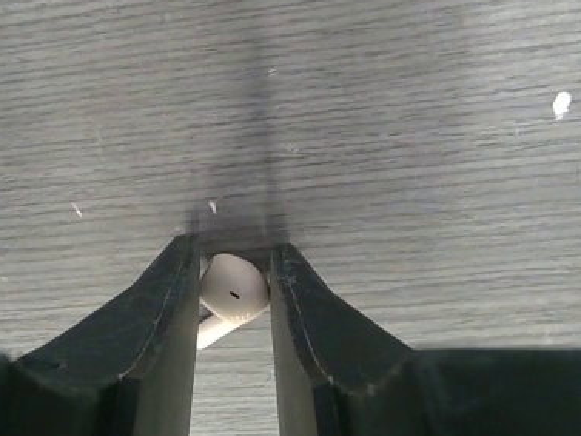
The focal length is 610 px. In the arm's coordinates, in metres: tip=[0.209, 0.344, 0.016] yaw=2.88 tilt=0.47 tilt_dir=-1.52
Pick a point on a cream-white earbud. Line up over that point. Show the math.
Cream-white earbud: pixel (236, 288)
Going straight down, the gripper lands at: (233, 259)
Offset right in the image ≈ 0.002 m
Offset up in the image ≈ -0.006 m
Image right, in the arm's axes = (cos(yaw), sin(yaw)) = (cos(2.88), sin(2.88)) = (-0.966, 0.259)
Image up, in the arm's axes = (-sin(yaw), cos(yaw)) = (-0.259, -0.966)
Move = offset right × image right + offset up × image up = 0.002 × (-0.966, 0.259) + (-0.006) × (-0.259, -0.966) = (0.000, 0.006) m
New position = tip + move = (0.209, 0.344) + (0.000, 0.006) = (0.209, 0.350) m
Distance to move = √(0.000² + 0.006²) = 0.006 m
Lined up before the move (within 0.02 m)? 0.006 < 0.02, so yes
